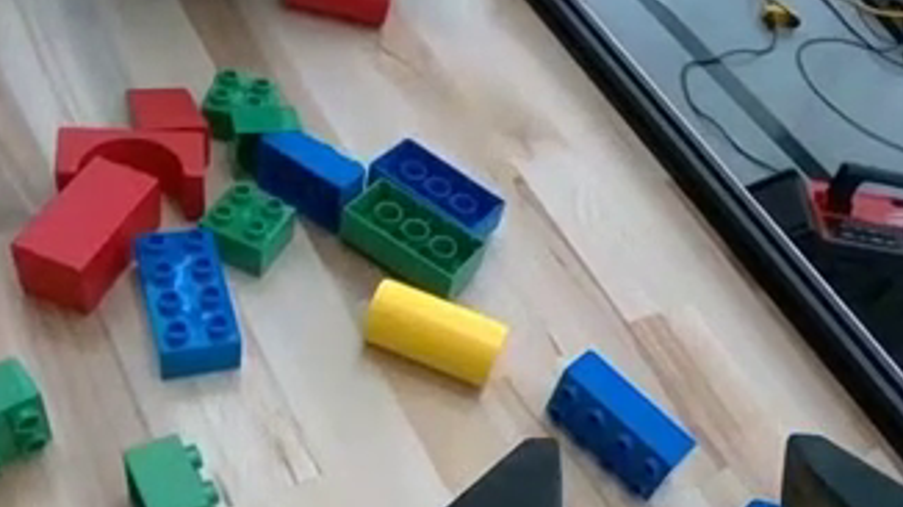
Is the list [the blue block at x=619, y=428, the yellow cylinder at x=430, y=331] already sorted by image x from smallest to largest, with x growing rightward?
no
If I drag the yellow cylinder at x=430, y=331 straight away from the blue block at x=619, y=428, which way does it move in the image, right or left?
left
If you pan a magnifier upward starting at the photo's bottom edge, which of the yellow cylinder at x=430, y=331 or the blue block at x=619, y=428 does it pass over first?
the blue block
